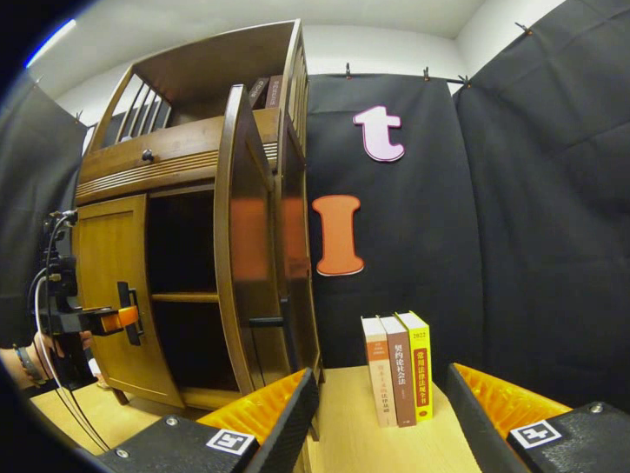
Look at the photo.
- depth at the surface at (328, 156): 38.8 in.
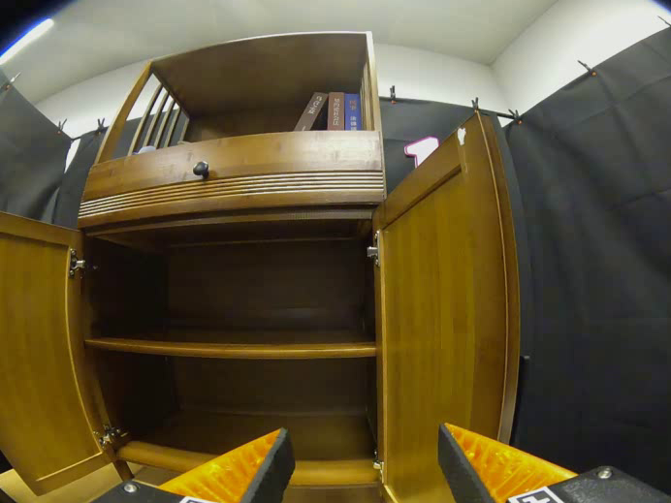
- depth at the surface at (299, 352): 15.8 in.
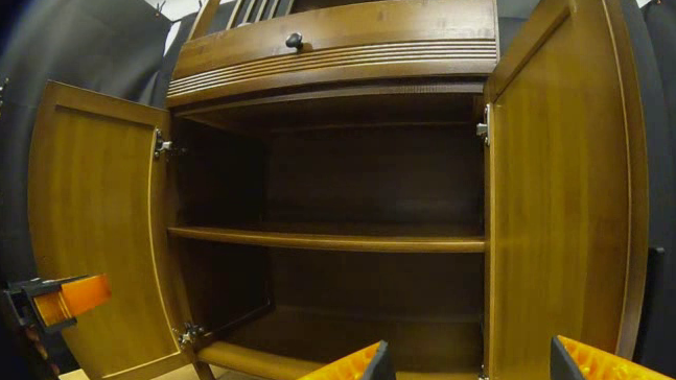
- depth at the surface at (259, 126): 29.4 in.
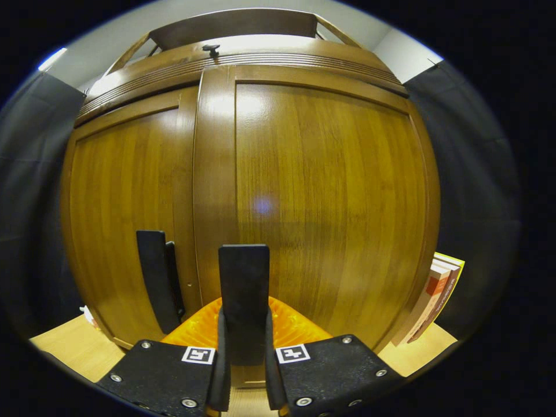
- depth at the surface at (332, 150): 6.1 in.
